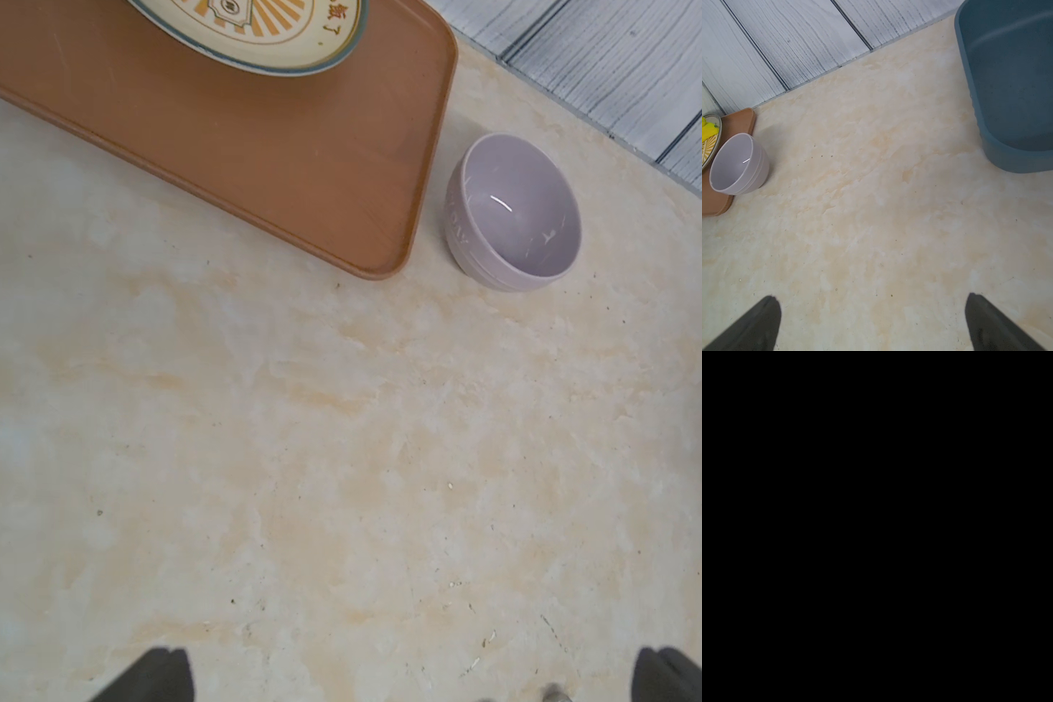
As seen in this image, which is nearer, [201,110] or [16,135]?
[16,135]

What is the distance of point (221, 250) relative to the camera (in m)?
0.33

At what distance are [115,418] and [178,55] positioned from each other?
234mm

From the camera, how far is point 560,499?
37.6 cm

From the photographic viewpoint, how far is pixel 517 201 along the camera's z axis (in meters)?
0.40

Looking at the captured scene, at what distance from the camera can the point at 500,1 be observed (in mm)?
453

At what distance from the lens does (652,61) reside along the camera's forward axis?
480mm

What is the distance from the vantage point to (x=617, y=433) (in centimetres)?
41.8

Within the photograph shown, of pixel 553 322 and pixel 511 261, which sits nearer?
pixel 511 261

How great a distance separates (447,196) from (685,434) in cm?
33.9

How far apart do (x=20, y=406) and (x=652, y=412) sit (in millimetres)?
500

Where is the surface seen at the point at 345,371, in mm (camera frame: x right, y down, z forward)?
(-1, 15, 338)

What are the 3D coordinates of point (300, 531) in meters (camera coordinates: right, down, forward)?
(-0.030, 0.107, 0.298)

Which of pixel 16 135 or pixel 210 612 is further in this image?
pixel 16 135

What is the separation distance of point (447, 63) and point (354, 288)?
0.808 feet

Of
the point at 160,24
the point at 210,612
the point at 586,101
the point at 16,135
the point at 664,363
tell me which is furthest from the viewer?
the point at 586,101

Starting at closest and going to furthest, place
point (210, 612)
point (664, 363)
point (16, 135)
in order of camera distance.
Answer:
point (210, 612)
point (16, 135)
point (664, 363)

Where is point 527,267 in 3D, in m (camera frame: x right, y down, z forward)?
(0.144, -0.061, 0.384)

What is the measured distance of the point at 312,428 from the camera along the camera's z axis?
31.9 cm

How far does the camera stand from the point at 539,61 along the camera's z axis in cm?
49.4

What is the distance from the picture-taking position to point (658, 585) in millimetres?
389

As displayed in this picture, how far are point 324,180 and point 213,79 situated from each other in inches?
3.78

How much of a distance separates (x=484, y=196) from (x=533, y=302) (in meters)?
0.10
